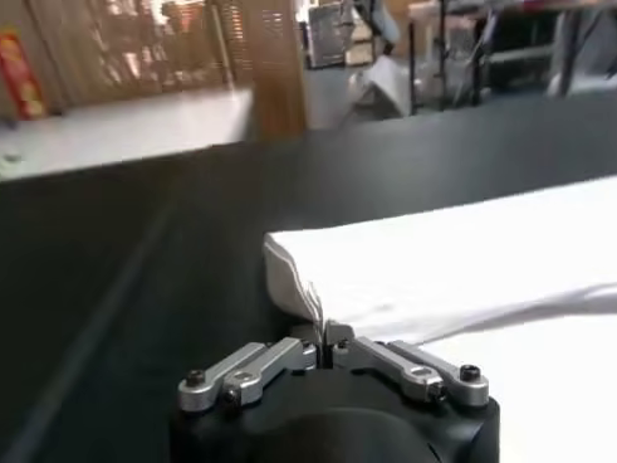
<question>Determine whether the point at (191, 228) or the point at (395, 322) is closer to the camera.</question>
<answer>point at (395, 322)</answer>
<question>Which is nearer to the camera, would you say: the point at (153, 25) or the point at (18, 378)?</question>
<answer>point at (18, 378)</answer>
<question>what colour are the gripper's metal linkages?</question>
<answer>silver grey</answer>
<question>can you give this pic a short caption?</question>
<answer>robot gripper at the edge of folded fabric</answer>
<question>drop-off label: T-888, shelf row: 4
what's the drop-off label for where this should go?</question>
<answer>T-888</answer>
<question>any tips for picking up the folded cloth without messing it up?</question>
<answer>grip all the layers together at the folded corner and lift slowly so it doesn't come undone.</answer>
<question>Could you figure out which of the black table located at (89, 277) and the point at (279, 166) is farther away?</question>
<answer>point at (279, 166)</answer>
